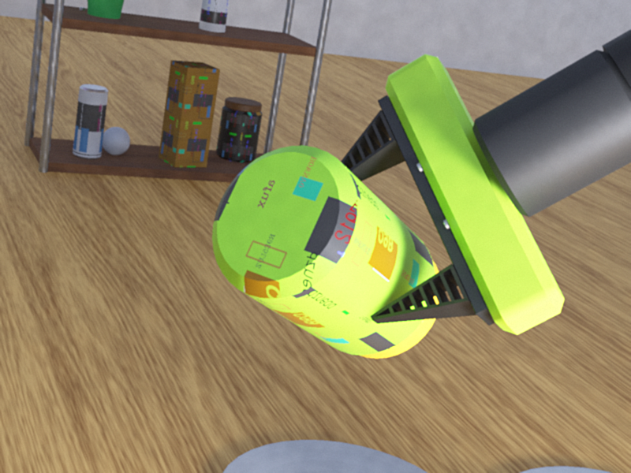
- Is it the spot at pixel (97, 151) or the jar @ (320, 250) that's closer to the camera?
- The jar @ (320, 250)
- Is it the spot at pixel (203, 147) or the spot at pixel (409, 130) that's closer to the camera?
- The spot at pixel (409, 130)
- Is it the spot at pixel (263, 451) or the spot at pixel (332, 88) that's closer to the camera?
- The spot at pixel (263, 451)
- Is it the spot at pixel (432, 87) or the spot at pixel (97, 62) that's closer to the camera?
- The spot at pixel (432, 87)
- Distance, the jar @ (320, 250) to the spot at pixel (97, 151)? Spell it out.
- One hundred sixty-one centimetres
